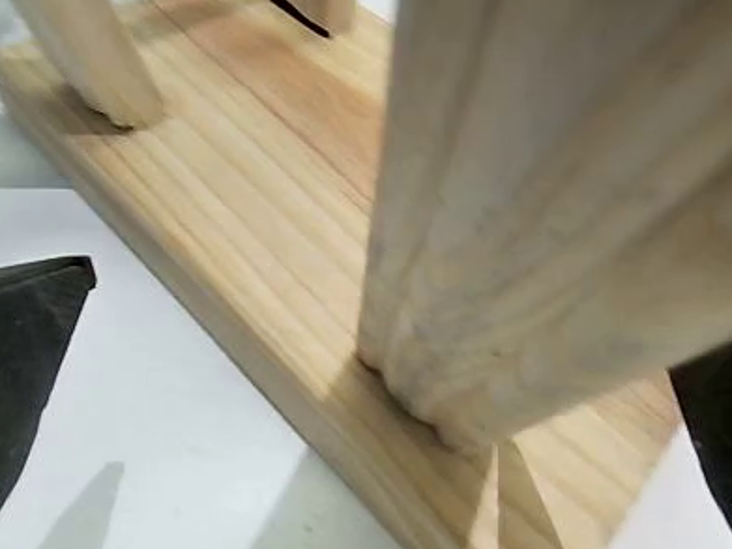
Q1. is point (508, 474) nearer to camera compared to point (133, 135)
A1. Yes.

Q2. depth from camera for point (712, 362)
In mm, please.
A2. I'd say 86 mm.

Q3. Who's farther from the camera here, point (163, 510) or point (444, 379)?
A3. My answer is point (163, 510).

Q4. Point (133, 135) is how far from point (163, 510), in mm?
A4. roughly 116 mm

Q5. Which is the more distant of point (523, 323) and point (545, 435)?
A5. Point (545, 435) is further.

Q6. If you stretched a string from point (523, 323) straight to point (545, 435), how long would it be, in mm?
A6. Straight line: 81 mm.

